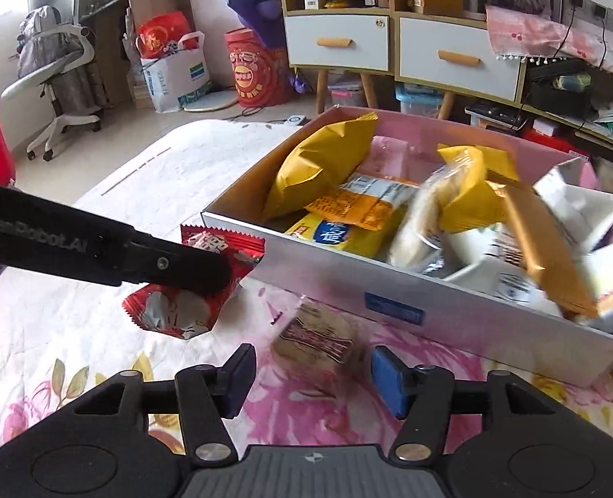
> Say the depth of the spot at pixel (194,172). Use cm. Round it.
That's 34 cm.
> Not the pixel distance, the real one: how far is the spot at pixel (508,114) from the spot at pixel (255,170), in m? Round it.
0.95 m
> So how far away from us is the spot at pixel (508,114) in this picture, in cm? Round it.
84 cm, roughly.
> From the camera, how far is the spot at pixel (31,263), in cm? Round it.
Its depth is about 7 cm.
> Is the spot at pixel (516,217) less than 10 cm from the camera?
no
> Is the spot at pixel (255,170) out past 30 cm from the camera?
no
